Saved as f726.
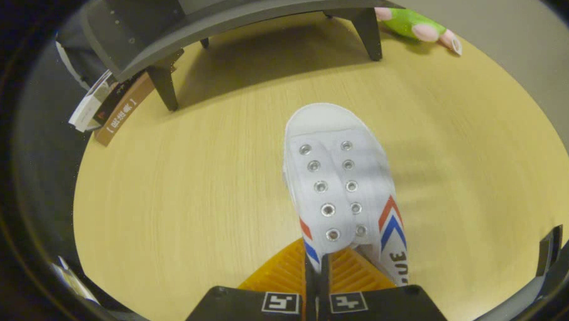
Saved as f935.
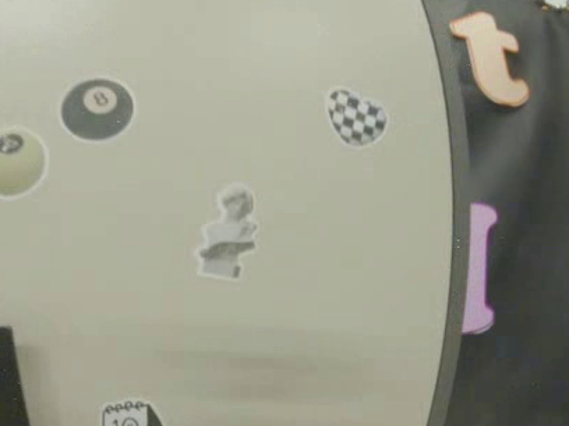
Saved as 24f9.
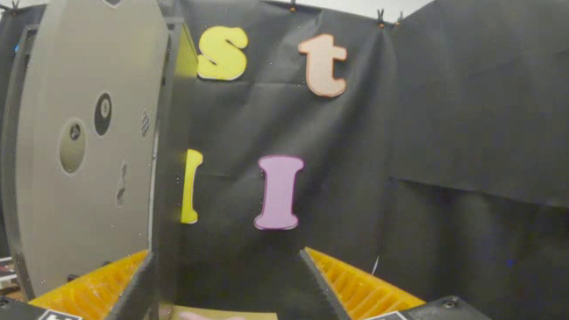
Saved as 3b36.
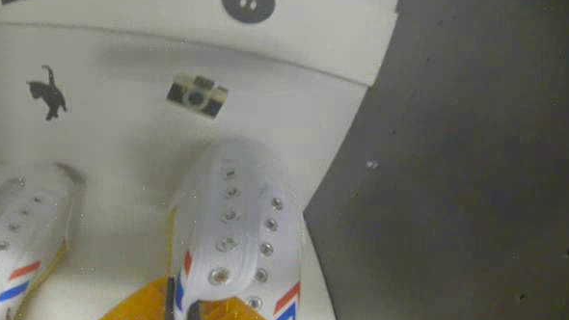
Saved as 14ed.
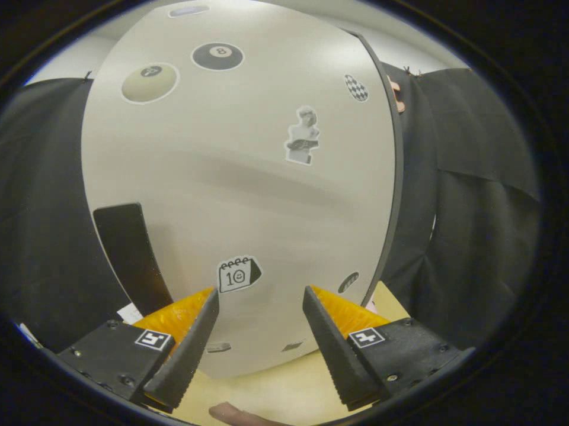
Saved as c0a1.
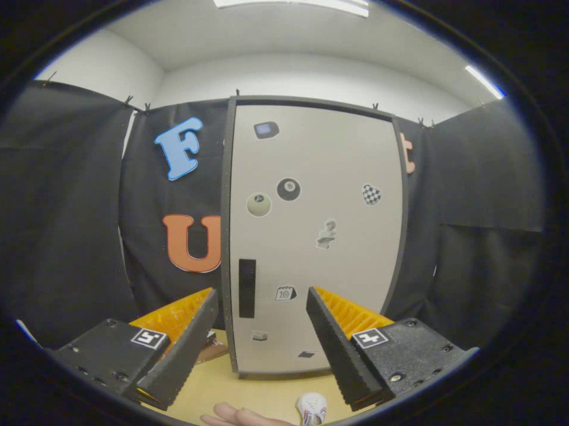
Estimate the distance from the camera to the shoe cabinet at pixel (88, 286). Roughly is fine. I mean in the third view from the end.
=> Roughly 6 inches.
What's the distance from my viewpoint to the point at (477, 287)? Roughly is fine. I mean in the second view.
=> Roughly 35 inches.
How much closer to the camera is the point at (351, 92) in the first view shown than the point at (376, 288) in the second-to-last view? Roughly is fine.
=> 20 inches.
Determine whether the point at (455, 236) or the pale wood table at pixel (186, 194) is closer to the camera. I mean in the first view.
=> The point at (455, 236).
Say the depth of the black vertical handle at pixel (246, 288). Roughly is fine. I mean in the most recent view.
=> Roughly 13 inches.
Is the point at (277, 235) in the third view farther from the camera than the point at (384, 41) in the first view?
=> Yes.
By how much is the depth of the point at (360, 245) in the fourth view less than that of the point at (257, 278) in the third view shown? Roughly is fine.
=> 31 inches.
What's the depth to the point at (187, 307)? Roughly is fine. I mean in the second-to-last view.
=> Roughly 4 inches.
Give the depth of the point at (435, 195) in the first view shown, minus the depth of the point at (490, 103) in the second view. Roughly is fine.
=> -31 inches.
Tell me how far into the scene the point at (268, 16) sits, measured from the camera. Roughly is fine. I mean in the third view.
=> Roughly 39 inches.
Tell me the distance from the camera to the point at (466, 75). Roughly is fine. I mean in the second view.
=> Roughly 37 inches.
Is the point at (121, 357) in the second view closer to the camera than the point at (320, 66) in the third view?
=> Yes.
